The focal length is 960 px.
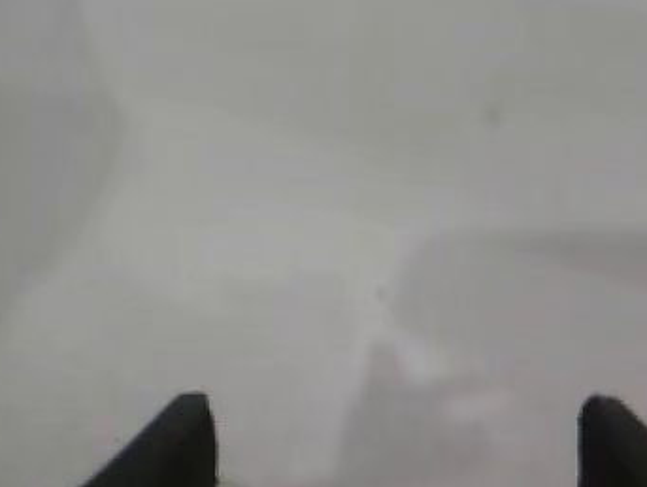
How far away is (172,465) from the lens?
0.333 ft

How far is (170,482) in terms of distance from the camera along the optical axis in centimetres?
10.0

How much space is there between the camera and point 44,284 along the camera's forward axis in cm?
28.4

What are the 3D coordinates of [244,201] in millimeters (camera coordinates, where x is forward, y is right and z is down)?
(272, -22, -12)

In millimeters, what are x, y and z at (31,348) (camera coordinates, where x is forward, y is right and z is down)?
(281, -81, 29)

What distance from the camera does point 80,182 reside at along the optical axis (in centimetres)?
28.6

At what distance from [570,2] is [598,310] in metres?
0.084

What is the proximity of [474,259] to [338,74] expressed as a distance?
0.066 meters

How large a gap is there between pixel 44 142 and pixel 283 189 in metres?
0.075

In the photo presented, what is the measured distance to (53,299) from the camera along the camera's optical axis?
0.282 m

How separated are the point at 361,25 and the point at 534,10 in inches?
1.92

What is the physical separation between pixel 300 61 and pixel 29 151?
0.085 meters

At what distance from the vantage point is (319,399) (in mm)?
258

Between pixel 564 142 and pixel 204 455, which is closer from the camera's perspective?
pixel 204 455

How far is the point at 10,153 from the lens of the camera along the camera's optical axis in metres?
0.294

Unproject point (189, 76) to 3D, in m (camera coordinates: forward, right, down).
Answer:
(0.283, -0.039, -0.048)

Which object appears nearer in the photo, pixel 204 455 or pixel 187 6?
pixel 204 455

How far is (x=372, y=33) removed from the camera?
271 millimetres

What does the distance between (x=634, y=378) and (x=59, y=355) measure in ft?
0.512

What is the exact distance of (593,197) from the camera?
0.247 metres

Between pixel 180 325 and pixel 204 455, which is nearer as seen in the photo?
pixel 204 455
